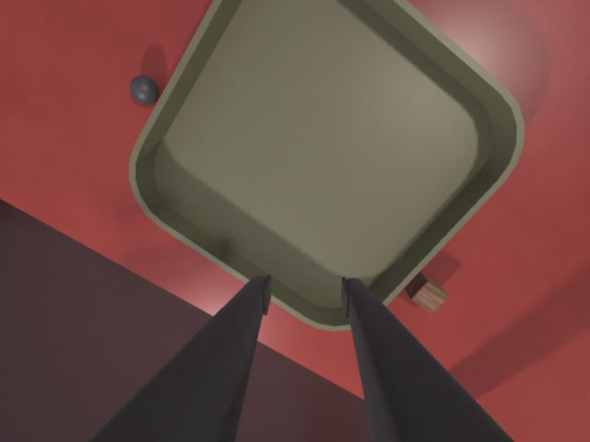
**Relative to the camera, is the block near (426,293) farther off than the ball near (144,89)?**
yes

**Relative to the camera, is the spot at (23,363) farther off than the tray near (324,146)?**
yes

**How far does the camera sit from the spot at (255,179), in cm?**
about 34.2 cm

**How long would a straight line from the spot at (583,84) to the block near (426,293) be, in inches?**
about 10.4 in

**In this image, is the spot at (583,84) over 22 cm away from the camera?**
yes

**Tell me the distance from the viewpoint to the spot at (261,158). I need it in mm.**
about 335 mm

